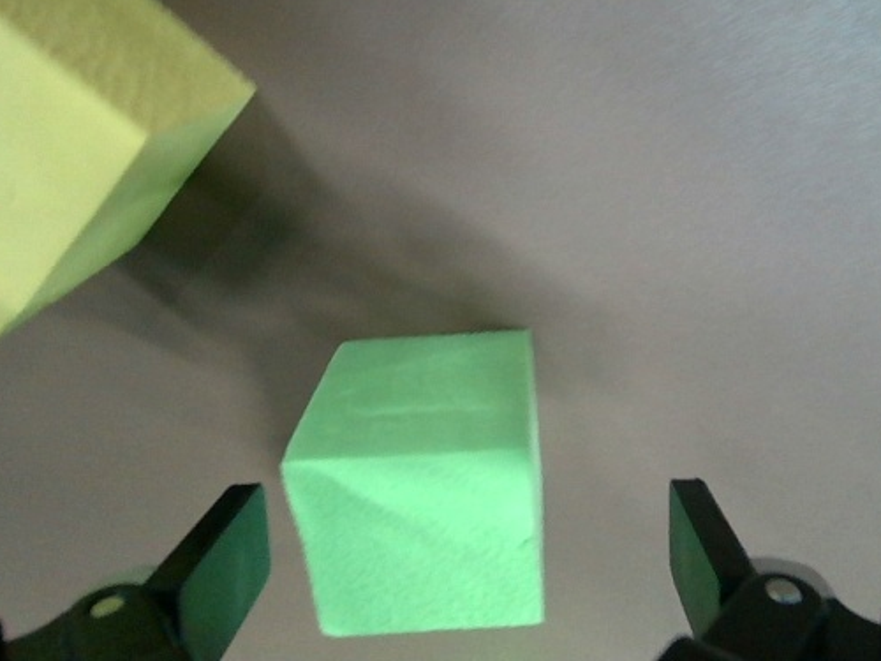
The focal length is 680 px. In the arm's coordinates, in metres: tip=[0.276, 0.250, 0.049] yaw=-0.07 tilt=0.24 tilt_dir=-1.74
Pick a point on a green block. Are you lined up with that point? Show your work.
Green block: pixel (418, 478)
Where the gripper would land: (470, 489)
Error right in the picture: about -0.009 m
Error up in the picture: about 0.013 m
Picture right, in the arm's axes = (cos(yaw), sin(yaw)) = (cos(-0.07), sin(-0.07)) = (0.998, -0.070)
Picture up, in the arm's axes = (-sin(yaw), cos(yaw)) = (0.070, 0.998)
Move = error right * picture right + error up * picture up = -0.009 * (0.998, -0.070) + 0.013 * (0.070, 0.998) = (-0.008, 0.014) m
New position = tip + move = (0.276, 0.250) + (-0.008, 0.014) = (0.268, 0.264) m
Length of the move = sqrt((-0.008)^2 + 0.014^2) = 0.016 m
Lined up (within 0.02 m)? 0.016 < 0.02, so yes
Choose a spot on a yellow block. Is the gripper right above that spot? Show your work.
Yellow block: pixel (51, 175)
Where the gripper would land: (470, 489)
Error right in the picture: about -0.077 m
Error up in the picture: about 0.081 m
Picture right, in the arm's axes = (cos(yaw), sin(yaw)) = (cos(-0.07), sin(-0.07)) = (0.998, -0.070)
Picture up, in the arm's axes = (-sin(yaw), cos(yaw)) = (0.070, 0.998)
Move = error right * picture right + error up * picture up = -0.077 * (0.998, -0.070) + 0.081 * (0.070, 0.998) = (-0.071, 0.086) m
New position = tip + move = (0.276, 0.250) + (-0.071, 0.086) = (0.205, 0.336) m
Length of the move = sqrt((-0.071)^2 + 0.086^2) = 0.112 m
Lined up (within 0.02 m)? 0.112 >= 0.02, so no
